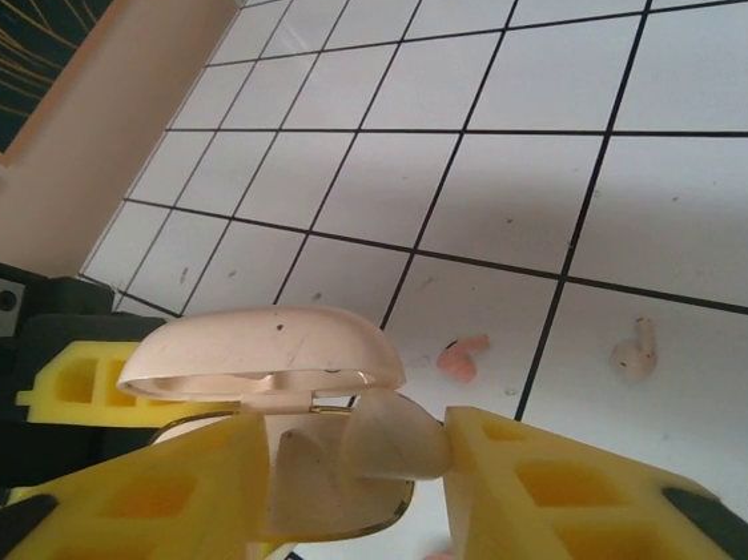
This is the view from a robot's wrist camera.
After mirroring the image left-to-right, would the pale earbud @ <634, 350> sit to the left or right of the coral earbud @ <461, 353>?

left

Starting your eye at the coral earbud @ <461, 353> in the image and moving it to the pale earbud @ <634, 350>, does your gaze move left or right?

right

